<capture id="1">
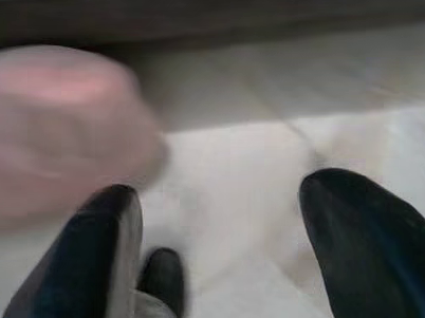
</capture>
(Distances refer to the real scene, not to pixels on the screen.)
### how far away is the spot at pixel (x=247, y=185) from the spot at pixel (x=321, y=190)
approx 56.8 centimeters

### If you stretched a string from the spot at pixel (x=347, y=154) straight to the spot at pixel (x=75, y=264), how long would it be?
roughly 65.3 centimeters

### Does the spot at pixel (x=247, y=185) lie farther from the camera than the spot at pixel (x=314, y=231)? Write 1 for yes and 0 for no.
1

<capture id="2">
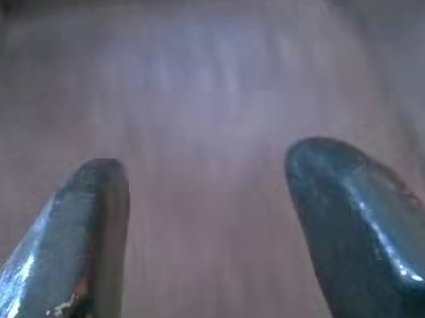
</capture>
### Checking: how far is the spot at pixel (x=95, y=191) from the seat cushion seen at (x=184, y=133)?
roughly 34.3 centimeters

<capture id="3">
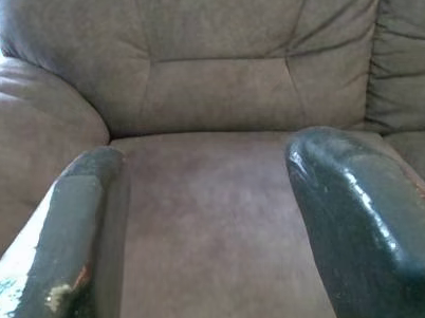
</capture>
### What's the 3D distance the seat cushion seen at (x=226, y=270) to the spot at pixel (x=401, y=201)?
Roughly 38.4 centimeters in a straight line.

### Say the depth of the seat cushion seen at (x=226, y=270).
About 43.6 centimeters.

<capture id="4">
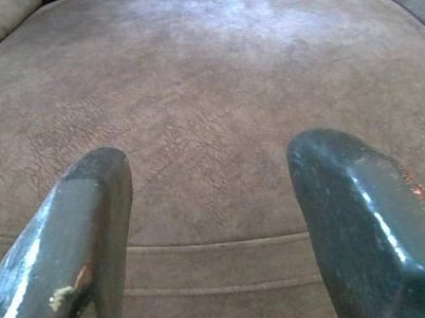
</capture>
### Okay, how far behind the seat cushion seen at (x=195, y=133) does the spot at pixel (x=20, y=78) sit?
Something like 5.2 centimeters.

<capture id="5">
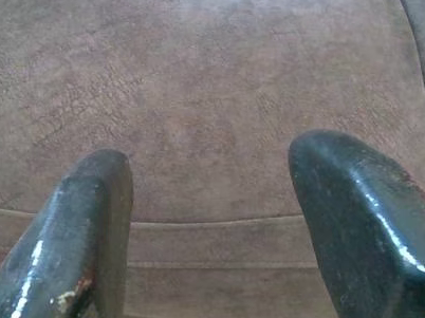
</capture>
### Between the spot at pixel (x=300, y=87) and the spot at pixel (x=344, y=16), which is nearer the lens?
The spot at pixel (x=300, y=87) is the nearer one.

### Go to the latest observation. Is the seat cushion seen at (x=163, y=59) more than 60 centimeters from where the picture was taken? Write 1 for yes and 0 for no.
0

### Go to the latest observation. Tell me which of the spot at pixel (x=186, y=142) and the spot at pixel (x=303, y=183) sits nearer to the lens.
Looks like the spot at pixel (x=303, y=183).

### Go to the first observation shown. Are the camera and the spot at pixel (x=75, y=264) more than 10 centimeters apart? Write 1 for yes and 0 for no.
0

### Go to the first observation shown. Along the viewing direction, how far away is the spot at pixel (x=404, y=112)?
It's about 69.4 centimeters away.

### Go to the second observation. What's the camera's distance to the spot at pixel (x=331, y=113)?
43.8 centimeters from the camera.

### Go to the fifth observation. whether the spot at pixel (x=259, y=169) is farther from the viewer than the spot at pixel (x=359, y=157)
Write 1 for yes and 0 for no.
1

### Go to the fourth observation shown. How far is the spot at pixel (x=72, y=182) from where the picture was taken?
About 7.1 centimeters from the camera.

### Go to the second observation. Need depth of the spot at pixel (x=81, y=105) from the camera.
44.3 centimeters, roughly.

